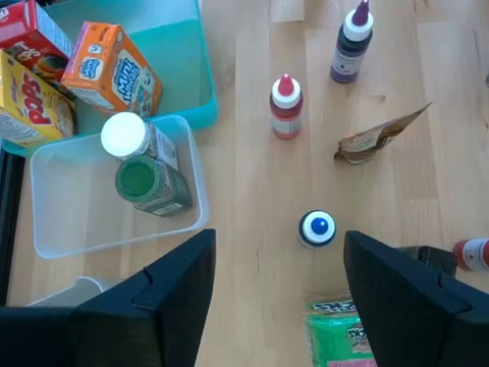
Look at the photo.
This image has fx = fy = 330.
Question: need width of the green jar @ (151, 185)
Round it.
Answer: 5 centimeters or so.

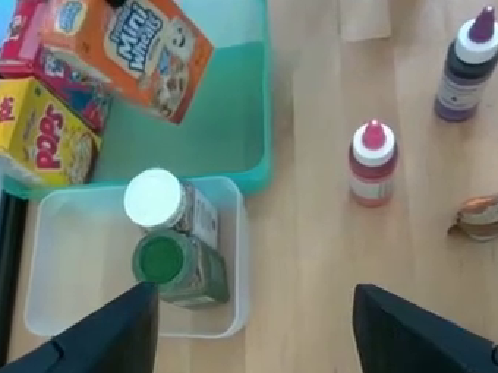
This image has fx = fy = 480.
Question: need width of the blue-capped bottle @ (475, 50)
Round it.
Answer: 3 centimeters or so.

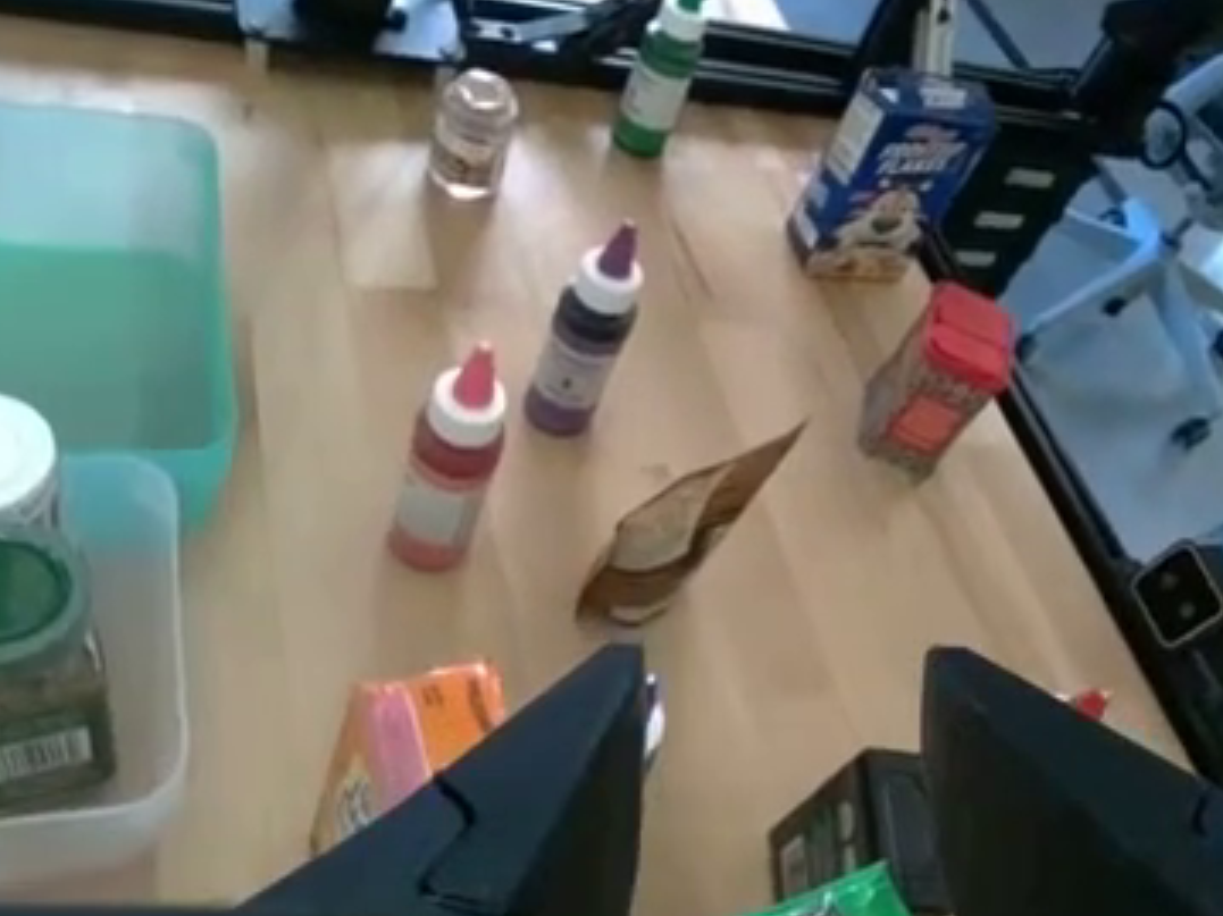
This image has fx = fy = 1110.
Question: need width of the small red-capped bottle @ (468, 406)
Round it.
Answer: 3 centimeters or so.

